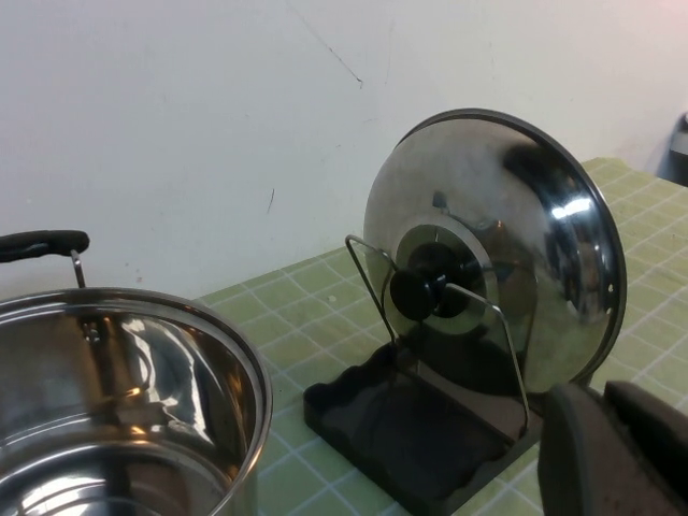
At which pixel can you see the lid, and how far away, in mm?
x=538, y=215, 396mm
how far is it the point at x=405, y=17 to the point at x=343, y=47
It comes to 75mm.
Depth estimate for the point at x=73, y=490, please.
I'd estimate 452mm.
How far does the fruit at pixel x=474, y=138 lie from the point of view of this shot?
I can't see the fruit here.
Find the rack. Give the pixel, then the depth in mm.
x=375, y=418, 502mm
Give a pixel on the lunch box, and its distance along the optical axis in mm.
I can't tell, because I don't see any lunch box.
